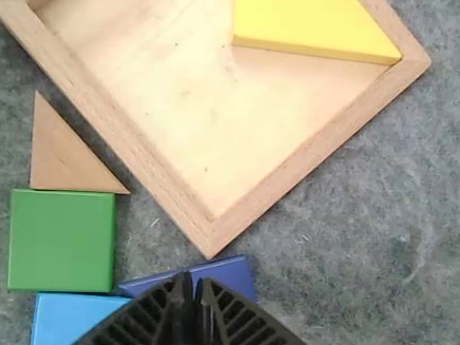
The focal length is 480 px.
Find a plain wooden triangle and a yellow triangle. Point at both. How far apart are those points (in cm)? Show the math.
Plain wooden triangle: pixel (60, 160), depth ≈ 18.1 cm
Yellow triangle: pixel (301, 13), depth ≈ 19.7 cm
Offset in the image plane ≈ 11.2 cm
Depth offset = 19.7 - 18.1 = 1.6 cm
Total distance = √(offset in the image plane² + depth offset²) = √(11.2² + 1.6²) = 11.3 cm
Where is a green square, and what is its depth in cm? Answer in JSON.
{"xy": [60, 240], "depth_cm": 17.8}
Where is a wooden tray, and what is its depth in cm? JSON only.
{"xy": [94, 122], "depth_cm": 18.4}
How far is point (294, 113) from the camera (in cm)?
20.1
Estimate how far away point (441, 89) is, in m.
0.213
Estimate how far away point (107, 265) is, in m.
0.180
